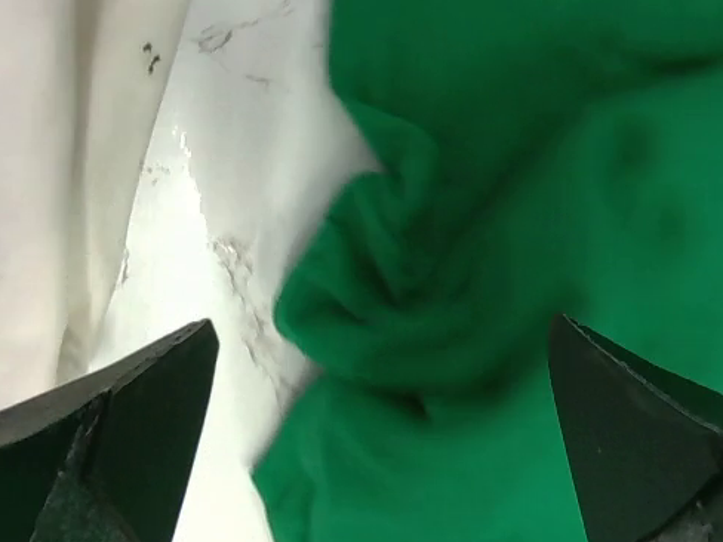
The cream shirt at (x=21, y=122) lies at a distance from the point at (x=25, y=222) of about 1.3 inches.
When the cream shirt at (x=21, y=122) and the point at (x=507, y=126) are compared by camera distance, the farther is the point at (x=507, y=126).
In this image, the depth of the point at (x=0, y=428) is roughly 3.2 inches.
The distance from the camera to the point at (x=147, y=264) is 8.7 inches.
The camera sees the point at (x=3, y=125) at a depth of 6.8 inches.
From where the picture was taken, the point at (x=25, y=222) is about 7.3 inches away.
